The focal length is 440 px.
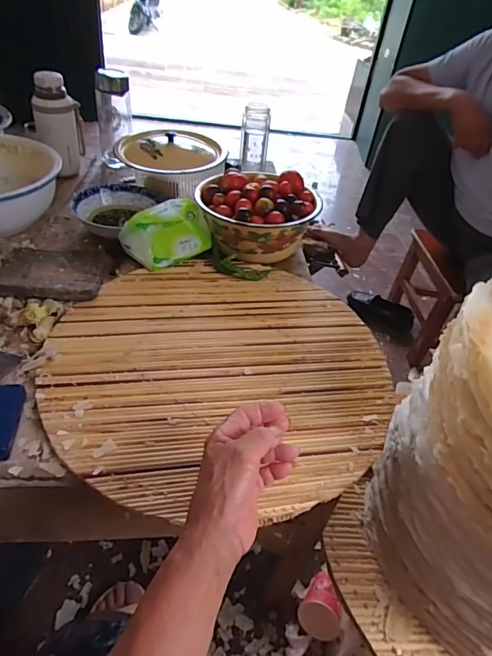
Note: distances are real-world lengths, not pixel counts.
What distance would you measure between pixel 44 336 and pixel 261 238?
37.8 centimetres

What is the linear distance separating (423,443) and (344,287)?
4.000 feet

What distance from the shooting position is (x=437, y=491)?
0.510m

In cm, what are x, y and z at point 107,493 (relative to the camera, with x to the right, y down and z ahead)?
(-13.9, 16.5, 44.5)

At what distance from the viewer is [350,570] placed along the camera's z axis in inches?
24.14

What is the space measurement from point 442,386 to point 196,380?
29.3 centimetres

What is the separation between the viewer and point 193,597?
32.0cm

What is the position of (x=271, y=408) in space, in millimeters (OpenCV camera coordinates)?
(25, 77, 429)

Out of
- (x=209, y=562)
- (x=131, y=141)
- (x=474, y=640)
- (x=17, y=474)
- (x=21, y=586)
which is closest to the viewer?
(x=209, y=562)

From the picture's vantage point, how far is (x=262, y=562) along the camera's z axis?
0.900 metres

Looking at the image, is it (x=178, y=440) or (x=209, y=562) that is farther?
(x=178, y=440)

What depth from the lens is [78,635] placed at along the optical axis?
0.365 meters

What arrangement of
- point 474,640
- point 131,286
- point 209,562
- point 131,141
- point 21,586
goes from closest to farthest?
1. point 209,562
2. point 474,640
3. point 131,286
4. point 21,586
5. point 131,141

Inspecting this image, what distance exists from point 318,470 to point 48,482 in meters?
0.288

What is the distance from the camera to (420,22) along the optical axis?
223.4 cm

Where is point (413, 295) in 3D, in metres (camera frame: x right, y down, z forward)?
(0.540, -0.106, 1.400)

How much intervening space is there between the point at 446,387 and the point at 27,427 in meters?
0.474

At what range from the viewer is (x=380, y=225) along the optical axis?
4.229 ft

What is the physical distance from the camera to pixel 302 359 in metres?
0.614

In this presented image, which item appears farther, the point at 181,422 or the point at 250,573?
the point at 250,573

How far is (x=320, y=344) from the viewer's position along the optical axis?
64.3cm

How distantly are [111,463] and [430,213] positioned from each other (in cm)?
110.8

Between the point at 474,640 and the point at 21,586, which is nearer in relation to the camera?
the point at 474,640
